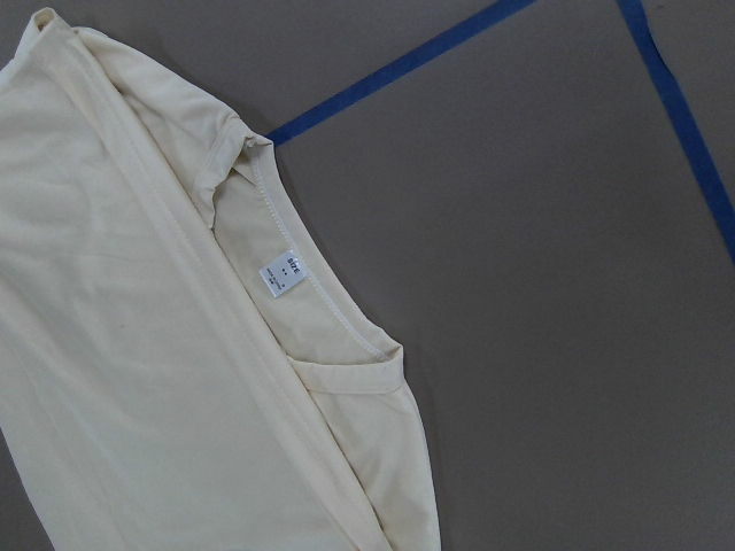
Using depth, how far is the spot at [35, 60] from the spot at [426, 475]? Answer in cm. 38.8 cm
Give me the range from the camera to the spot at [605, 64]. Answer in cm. 27.4 cm
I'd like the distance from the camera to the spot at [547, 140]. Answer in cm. 28.5 cm
